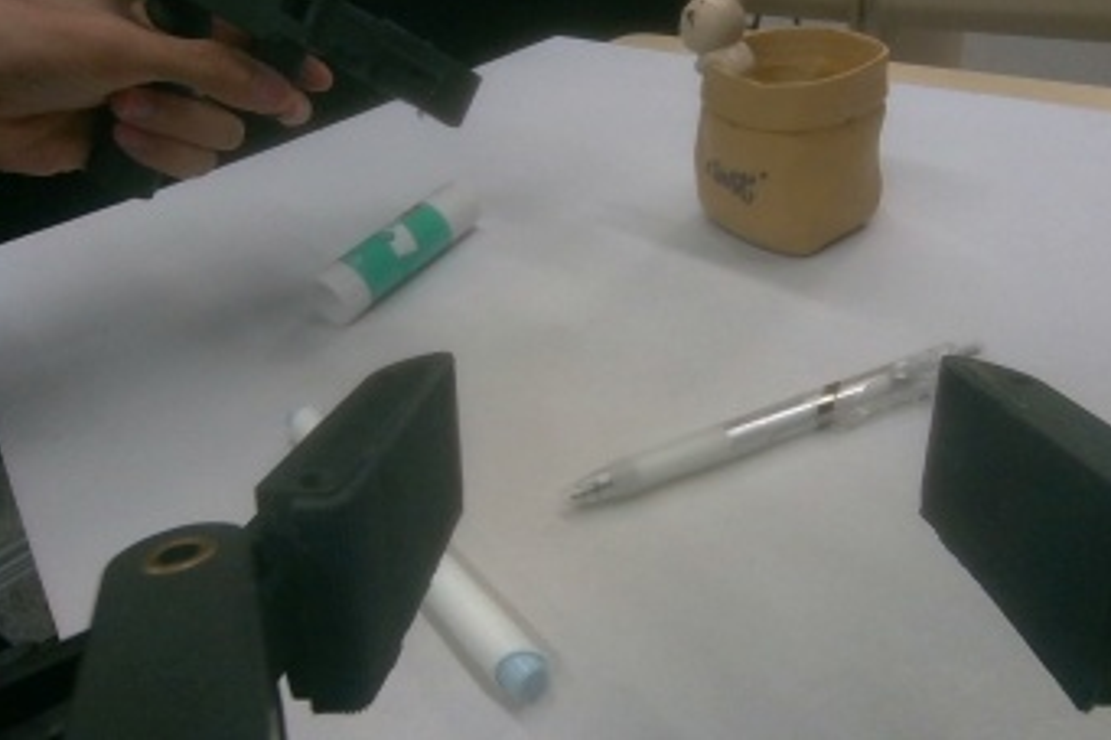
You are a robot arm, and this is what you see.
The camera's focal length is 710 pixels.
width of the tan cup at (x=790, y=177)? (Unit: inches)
Roughly 3.0in
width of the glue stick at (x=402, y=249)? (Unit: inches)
Roughly 1.0in
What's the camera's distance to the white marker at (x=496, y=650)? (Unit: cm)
Roughly 17.6cm
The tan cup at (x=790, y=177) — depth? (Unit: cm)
Roughly 29.0cm
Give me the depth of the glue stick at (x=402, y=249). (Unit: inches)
Roughly 13.2in
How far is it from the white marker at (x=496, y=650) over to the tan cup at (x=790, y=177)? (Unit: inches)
Roughly 8.3in
